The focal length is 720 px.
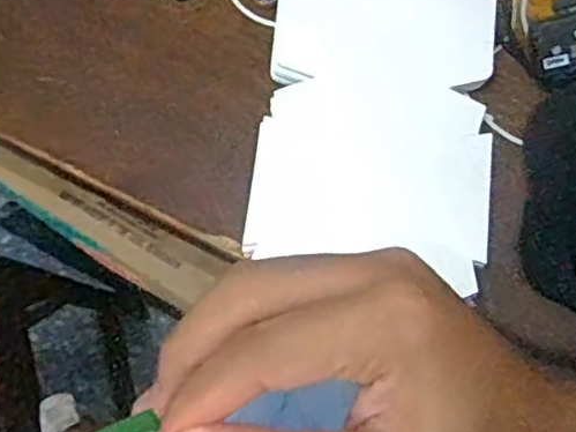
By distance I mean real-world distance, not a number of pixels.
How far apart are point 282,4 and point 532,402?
452 millimetres

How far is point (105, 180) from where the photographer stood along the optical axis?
60.9cm

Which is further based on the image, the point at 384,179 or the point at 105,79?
the point at 105,79

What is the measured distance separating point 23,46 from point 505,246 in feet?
1.466

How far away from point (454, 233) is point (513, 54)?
0.173 meters

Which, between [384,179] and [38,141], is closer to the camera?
[384,179]

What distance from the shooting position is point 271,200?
56.5 cm

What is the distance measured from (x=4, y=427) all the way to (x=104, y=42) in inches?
18.46

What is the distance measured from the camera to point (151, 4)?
653mm

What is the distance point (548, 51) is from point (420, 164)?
13.8cm

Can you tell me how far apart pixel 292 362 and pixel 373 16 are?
1.407 ft

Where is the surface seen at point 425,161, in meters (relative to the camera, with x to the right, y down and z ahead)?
(0.110, -0.043, 0.550)

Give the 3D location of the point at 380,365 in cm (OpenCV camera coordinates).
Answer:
(3.0, 4.7, 22.4)

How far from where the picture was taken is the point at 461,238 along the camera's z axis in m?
0.524

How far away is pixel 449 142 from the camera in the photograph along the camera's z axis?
1.805 feet

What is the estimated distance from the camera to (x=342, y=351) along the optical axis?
0.738 feet

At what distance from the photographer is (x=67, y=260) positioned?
1342 mm

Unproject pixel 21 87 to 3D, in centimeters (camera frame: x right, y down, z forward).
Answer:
(-22.0, -11.0, 65.4)

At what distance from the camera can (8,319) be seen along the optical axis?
930 millimetres

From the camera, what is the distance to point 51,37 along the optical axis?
0.664 meters
